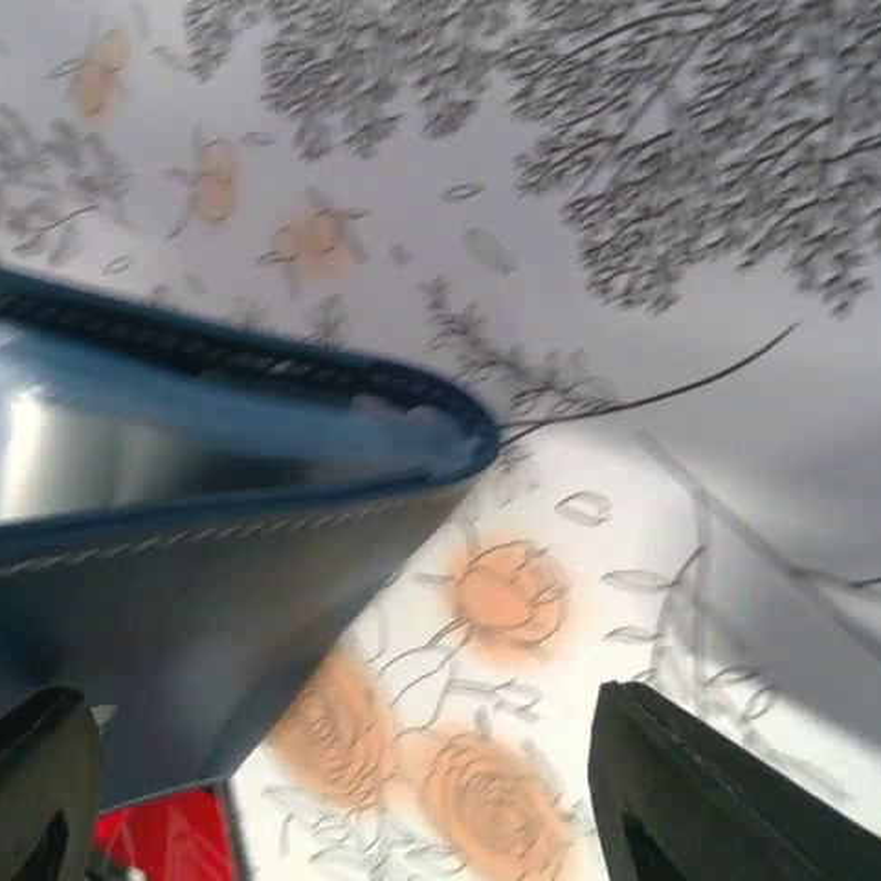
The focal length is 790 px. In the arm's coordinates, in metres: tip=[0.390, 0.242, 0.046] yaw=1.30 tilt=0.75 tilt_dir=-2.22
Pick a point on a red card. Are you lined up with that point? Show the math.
Red card: pixel (162, 841)
Where the gripper would land if it went straight down: (516, 629)
Gap right in the image ≈ -0.106 m
Gap up in the image ≈ -0.092 m
Image right, in the arm's axes = (cos(yaw), sin(yaw)) = (cos(1.30), sin(1.30)) = (0.267, 0.964)
Image up, in the arm's axes = (-sin(yaw), cos(yaw)) = (-0.964, 0.267)
Move = gap right × image right + gap up × image up = -0.106 × (0.267, 0.964) + (-0.092) × (-0.964, 0.267) = (0.060, -0.127) m
New position = tip + move = (0.390, 0.242) + (0.060, -0.127) = (0.450, 0.115) m
Distance to move = √(0.060² + (-0.127)²) = 0.140 m
Lined up (within 0.02 m)? 0.140 ≥ 0.02, so no
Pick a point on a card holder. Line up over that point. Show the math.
Card holder: pixel (182, 569)
Where the gripper would land if it went straight down: (516, 629)
Gap right in the image ≈ -0.016 m
Gap up in the image ≈ 0.020 m
Image right, in the arm's axes = (cos(yaw), sin(yaw)) = (cos(1.30), sin(1.30)) = (0.267, 0.964)
Image up, in the arm's axes = (-sin(yaw), cos(yaw)) = (-0.964, 0.267)
Move = gap right × image right + gap up × image up = -0.016 × (0.267, 0.964) + 0.020 × (-0.964, 0.267) = (-0.024, -0.010) m
New position = tip + move = (0.390, 0.242) + (-0.024, -0.010) = (0.366, 0.232) m
Distance to move = √((-0.024)² + (-0.010)²) = 0.026 m
Lined up already (within 0.02 m)? 0.026 ≥ 0.02, so no
